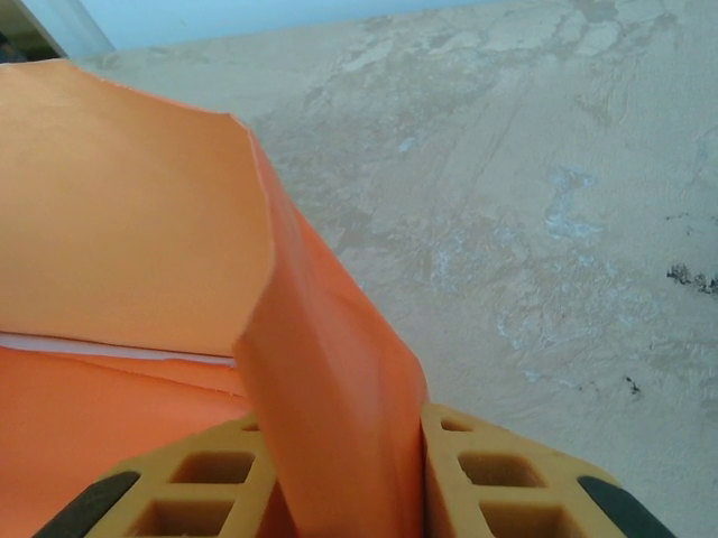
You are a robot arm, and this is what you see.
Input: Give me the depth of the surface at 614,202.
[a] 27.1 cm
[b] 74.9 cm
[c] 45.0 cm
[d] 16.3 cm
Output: a
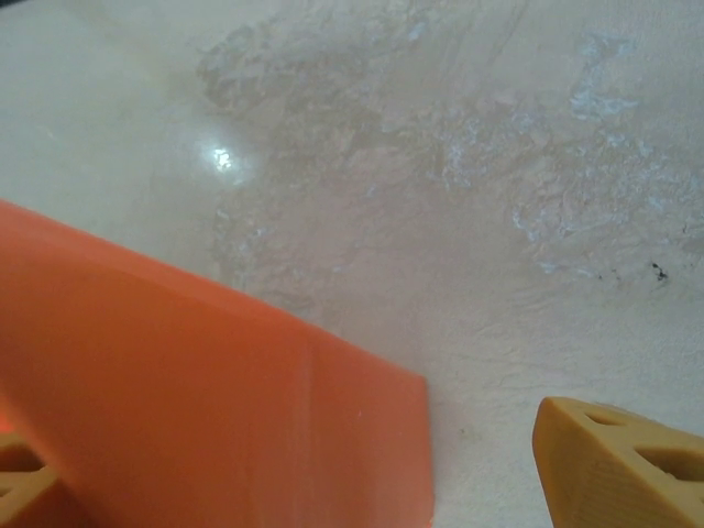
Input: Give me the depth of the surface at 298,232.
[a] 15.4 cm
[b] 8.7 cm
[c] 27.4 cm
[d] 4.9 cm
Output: c
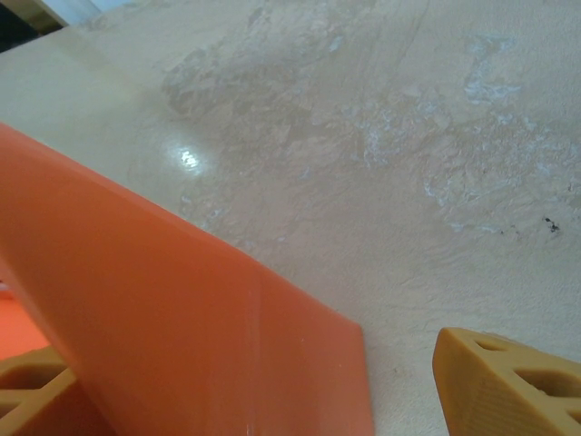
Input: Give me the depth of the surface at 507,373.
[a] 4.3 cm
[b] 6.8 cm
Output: b
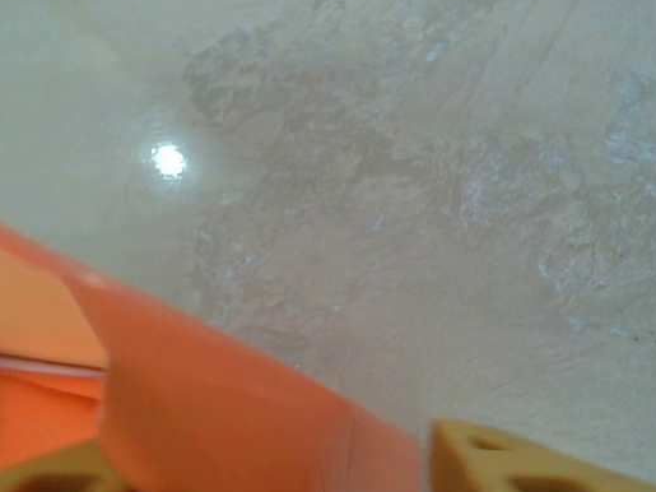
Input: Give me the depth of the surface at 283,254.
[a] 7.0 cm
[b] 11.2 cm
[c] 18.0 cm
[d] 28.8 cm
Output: d
